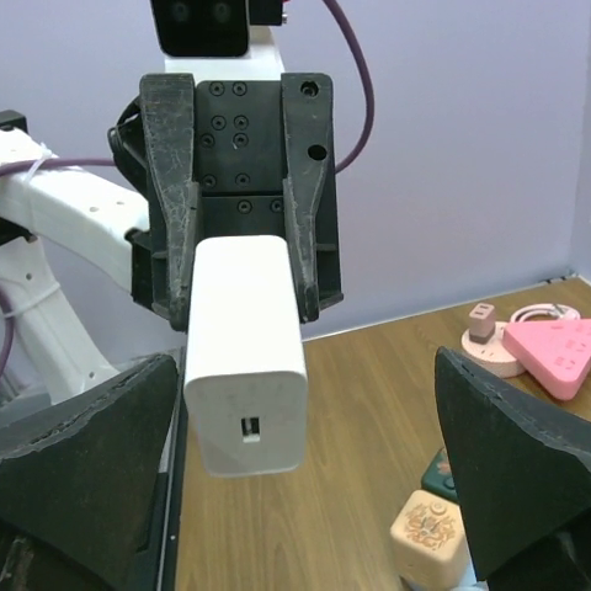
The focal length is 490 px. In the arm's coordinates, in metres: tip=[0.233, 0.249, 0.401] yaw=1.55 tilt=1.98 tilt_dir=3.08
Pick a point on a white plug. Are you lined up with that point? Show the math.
White plug: at (246, 376)
Going straight down, the gripper lands at: (304, 362)
Gap right in the image ≈ -0.013 m
Gap up in the image ≈ -0.022 m
Image right, in the arm's axes = (cos(yaw), sin(yaw)) = (cos(1.55), sin(1.55)) = (0.021, 1.000)
Image up, in the arm's axes = (-sin(yaw), cos(yaw)) = (-1.000, 0.021)
Move = gap right * image right + gap up * image up = -0.013 * (0.021, 1.000) + (-0.022) * (-1.000, 0.021) = (0.022, -0.013) m
Goal = tip + move = (0.233, 0.249) + (0.022, -0.013) = (0.255, 0.236) m
Distance to move = sqrt(0.022^2 + (-0.013)^2) = 0.026 m
Lined up (within 0.02 m)? 0.026 >= 0.02, so no
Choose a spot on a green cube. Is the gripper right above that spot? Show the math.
Green cube: at (437, 480)
Going straight down, the gripper lands at: (304, 362)
Gap right in the image ≈ 0.081 m
Gap up in the image ≈ 0.202 m (measured parallel to the ground, though from here the point appears below the landing spot)
Image right, in the arm's axes = (cos(yaw), sin(yaw)) = (cos(1.55), sin(1.55)) = (0.021, 1.000)
Image up, in the arm's axes = (-sin(yaw), cos(yaw)) = (-1.000, 0.021)
Move = gap right * image right + gap up * image up = 0.081 * (0.021, 1.000) + 0.202 * (-1.000, 0.021) = (-0.200, 0.085) m
Goal = tip + move = (0.233, 0.249) + (-0.200, 0.085) = (0.033, 0.334) m
Distance to move = sqrt((-0.200)^2 + 0.085^2) = 0.217 m
Lined up (within 0.02 m)? 0.217 >= 0.02, so no
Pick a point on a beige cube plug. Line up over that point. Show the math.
Beige cube plug: at (426, 532)
Going straight down, the gripper lands at: (304, 362)
Gap right in the image ≈ 0.061 m
Gap up in the image ≈ 0.149 m (measured parallel to the ground, though from here the point appears below the landing spot)
Image right, in the arm's axes = (cos(yaw), sin(yaw)) = (cos(1.55), sin(1.55)) = (0.021, 1.000)
Image up, in the arm's axes = (-sin(yaw), cos(yaw)) = (-1.000, 0.021)
Move = gap right * image right + gap up * image up = 0.061 * (0.021, 1.000) + 0.149 * (-1.000, 0.021) = (-0.148, 0.064) m
Goal = tip + move = (0.233, 0.249) + (-0.148, 0.064) = (0.085, 0.313) m
Distance to move = sqrt((-0.148)^2 + 0.064^2) = 0.161 m
Lined up before moving (within 0.02 m)? 0.161 >= 0.02, so no
